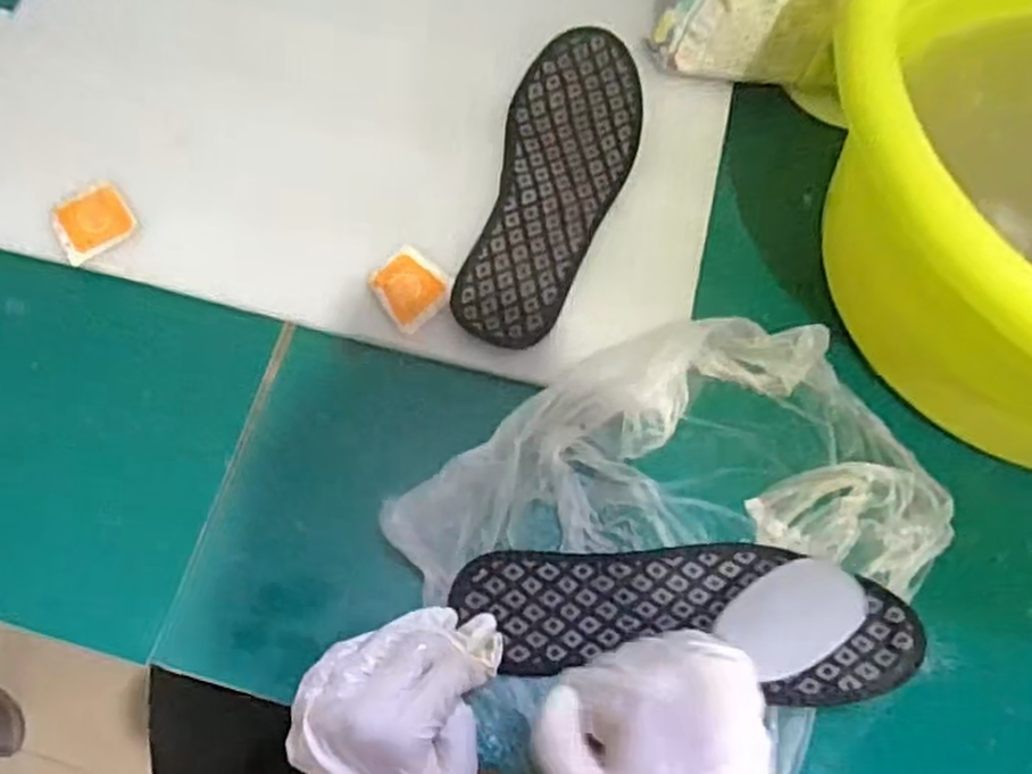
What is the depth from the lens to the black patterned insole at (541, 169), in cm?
55.2
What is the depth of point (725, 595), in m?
0.457
